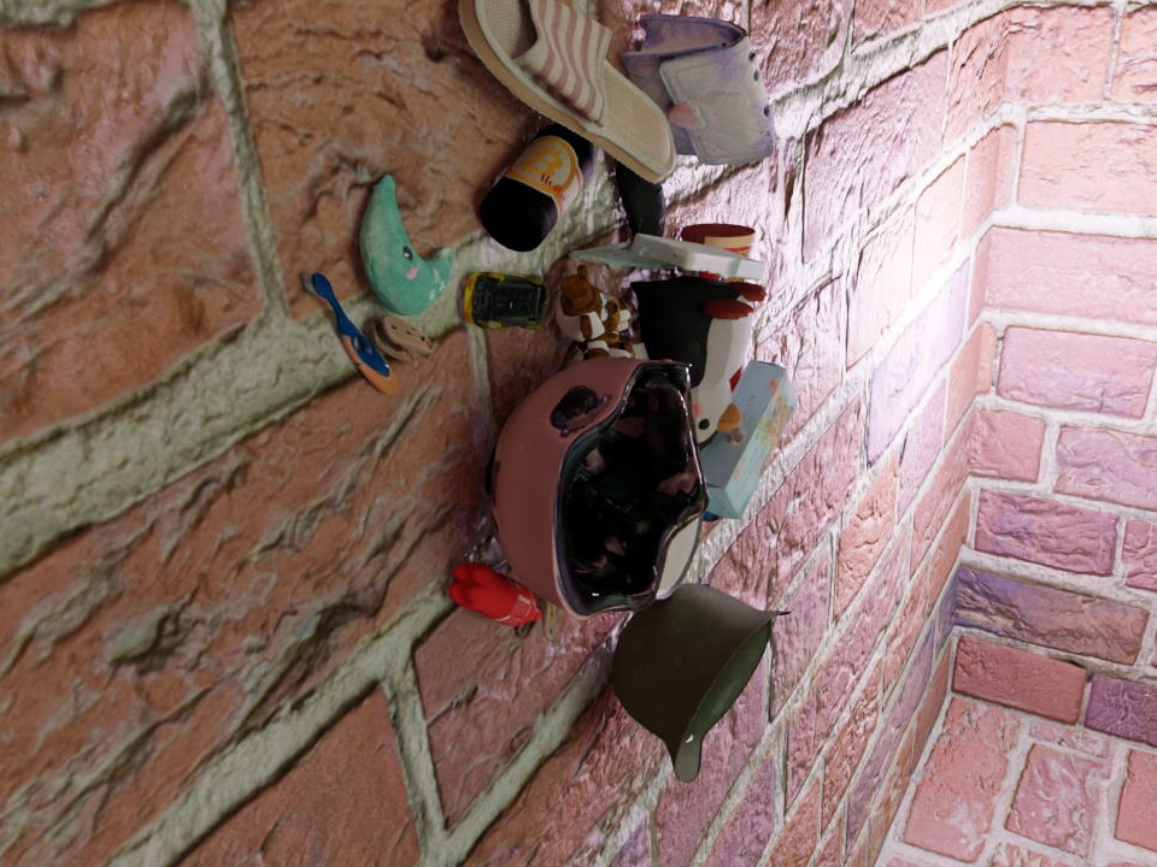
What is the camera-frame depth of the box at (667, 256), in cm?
110.2
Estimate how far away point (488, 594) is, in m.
0.996
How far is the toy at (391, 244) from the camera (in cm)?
82.5
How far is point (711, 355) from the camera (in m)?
1.118
